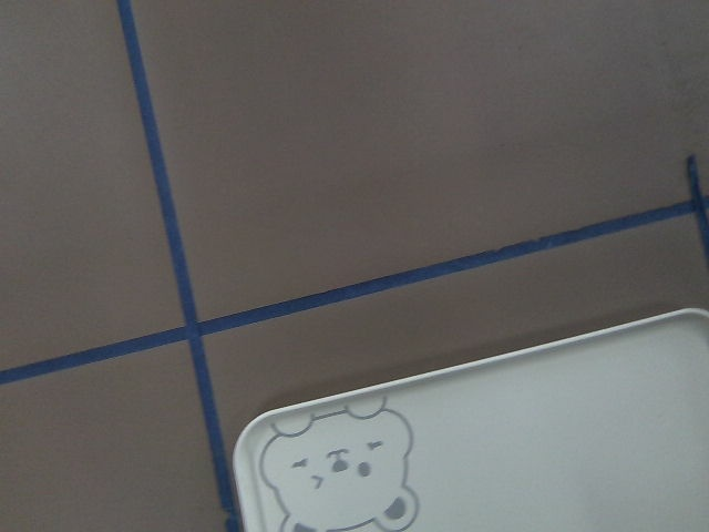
Q: From where this photo was taken, how far away is the point at (43, 517)? In centimetres, please.
A: Close to 35.8 centimeters.
Q: Guess how far the point at (386, 94) is from the lens. In centimetres, please.
A: 40.4 centimeters or so.
Q: Work out how far the point at (623, 429) is from the camera's viewpoint. In centimetres, please.
A: That's 40.1 centimeters.
Q: Give me the range from the camera to the point at (153, 34). In centimetres, please.
A: About 39.1 centimeters.
Q: Measure the straight-line distance from the point at (365, 221) to the point at (43, 517). In centimetres, please.
A: Around 31.1 centimeters.
Q: How far into the scene is the point at (365, 221), counting from the camera? In centimetres, please.
A: 39.6 centimeters, roughly.
